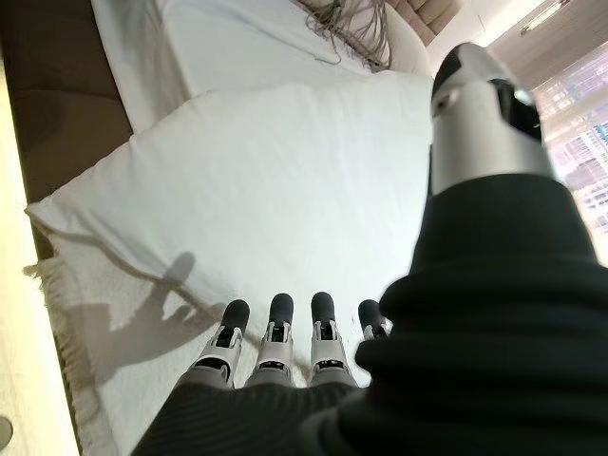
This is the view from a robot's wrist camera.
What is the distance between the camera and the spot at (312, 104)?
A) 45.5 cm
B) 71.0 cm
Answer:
A
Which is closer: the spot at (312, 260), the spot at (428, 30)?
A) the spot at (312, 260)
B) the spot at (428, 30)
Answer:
A
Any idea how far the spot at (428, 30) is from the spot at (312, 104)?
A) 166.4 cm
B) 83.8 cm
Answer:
A
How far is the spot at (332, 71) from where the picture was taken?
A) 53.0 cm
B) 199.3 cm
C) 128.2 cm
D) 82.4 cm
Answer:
D
